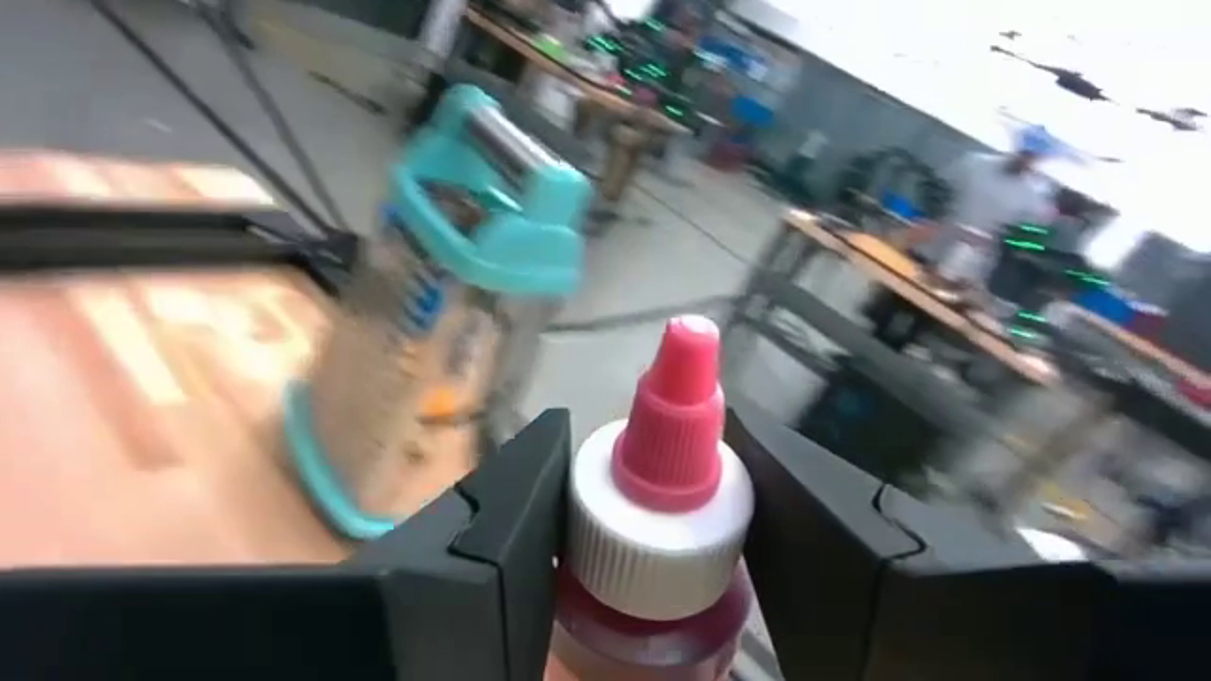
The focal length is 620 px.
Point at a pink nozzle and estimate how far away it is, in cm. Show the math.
Location: (666, 447)
Edge pixels: (663, 509), (676, 318)
Size in the image = √((676 - 663)² + (509 - 318)²) = 191 px
Real size ≈ 2.6 cm
Distance = focal length · real size / size in the image = 620 · 2.6 / 191 = 8.4 cm
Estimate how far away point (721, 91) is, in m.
4.99
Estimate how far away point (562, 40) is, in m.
3.77
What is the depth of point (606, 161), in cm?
407.7
